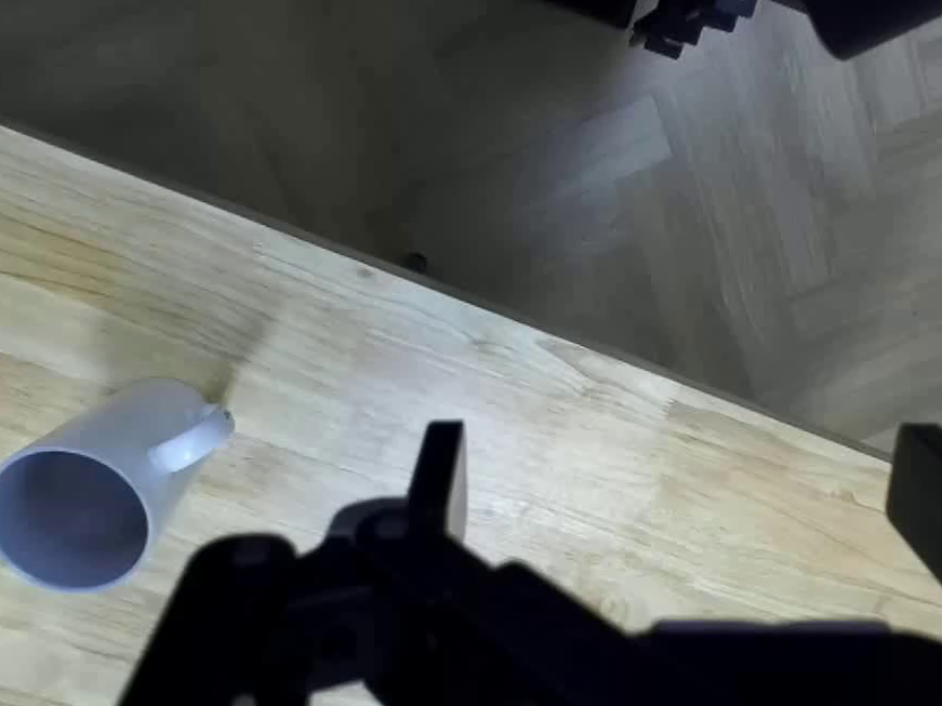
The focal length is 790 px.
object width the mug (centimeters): 7.2
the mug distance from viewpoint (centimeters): 46.9
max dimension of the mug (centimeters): 13.6
